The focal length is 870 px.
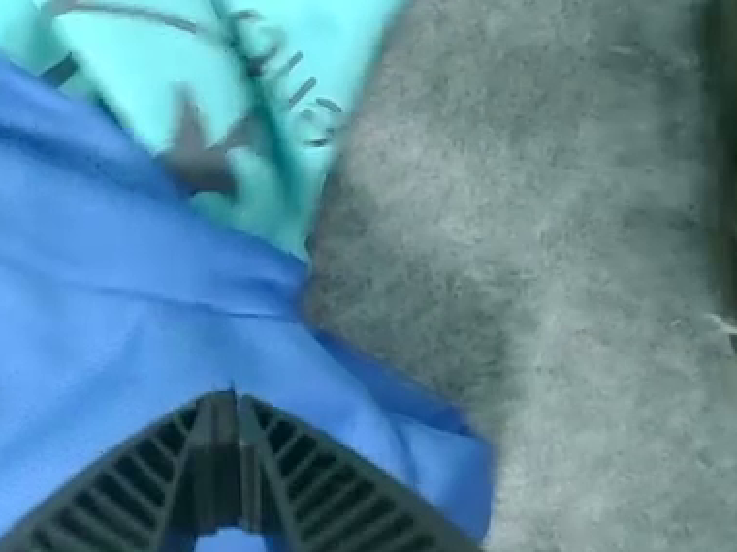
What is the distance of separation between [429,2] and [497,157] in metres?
0.05

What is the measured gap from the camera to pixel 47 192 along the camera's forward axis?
0.19 metres

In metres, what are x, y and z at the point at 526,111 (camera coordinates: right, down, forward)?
(0.043, -0.046, 0.247)

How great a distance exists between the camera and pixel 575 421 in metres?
0.26

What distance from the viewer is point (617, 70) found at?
0.25 meters

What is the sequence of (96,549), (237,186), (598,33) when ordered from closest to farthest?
(96,549) → (237,186) → (598,33)

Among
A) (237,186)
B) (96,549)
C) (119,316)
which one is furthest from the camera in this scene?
(237,186)

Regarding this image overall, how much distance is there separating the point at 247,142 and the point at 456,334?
0.274 feet

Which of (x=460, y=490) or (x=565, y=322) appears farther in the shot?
(x=565, y=322)

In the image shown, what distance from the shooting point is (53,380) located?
17.2 cm

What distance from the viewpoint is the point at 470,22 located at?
243 millimetres

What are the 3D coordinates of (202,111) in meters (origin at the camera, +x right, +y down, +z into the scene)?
(-0.040, -0.040, 0.208)

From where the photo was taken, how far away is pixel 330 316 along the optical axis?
251mm

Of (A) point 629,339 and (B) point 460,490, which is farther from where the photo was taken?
(A) point 629,339

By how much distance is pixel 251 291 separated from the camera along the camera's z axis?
19.1 centimetres

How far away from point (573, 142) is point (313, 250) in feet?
0.26

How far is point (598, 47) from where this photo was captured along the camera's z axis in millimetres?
245

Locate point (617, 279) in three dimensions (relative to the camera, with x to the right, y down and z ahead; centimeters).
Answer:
(6.9, 0.1, 25.3)

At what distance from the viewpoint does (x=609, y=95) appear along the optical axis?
247 millimetres

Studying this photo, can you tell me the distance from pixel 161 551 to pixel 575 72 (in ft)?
0.63

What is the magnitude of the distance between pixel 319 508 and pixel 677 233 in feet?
0.59

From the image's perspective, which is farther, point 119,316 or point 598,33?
point 598,33

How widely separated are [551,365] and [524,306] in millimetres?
18
